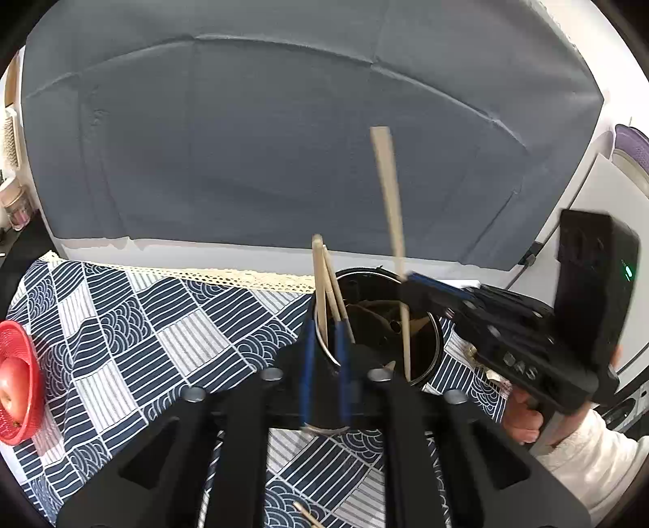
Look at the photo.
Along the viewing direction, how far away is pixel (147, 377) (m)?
~0.219m
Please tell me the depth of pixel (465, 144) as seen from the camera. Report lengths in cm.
~30.9cm
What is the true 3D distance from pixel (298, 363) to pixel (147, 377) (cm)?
~26.0cm
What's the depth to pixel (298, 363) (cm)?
~8.5cm
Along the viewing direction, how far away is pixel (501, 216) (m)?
~0.431m
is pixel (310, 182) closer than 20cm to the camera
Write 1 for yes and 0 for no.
0
